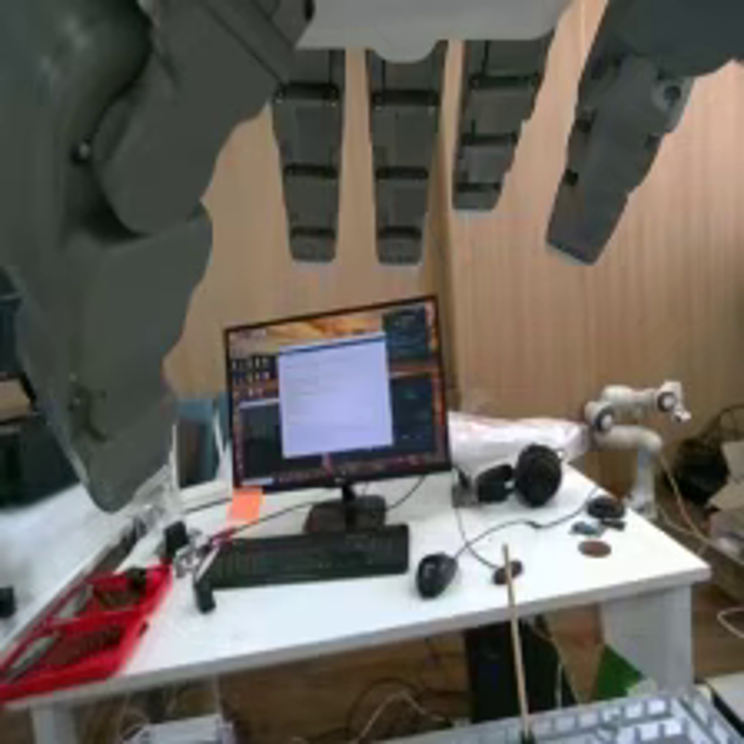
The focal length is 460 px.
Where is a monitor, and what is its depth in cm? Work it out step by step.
Pixel: (343, 400)
Edge pixels: (231, 410), (443, 392)
Apparent size = sqrt((443 - 231)**2 + (410 - 392)**2) = 213 px
Actual size ~ 52.1 cm
Depth = focal length * actual size / apparent size = 460 * 52.1 / 213 = 112.5 cm
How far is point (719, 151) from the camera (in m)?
2.69
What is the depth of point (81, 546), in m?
1.12
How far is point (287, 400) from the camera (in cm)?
111.7
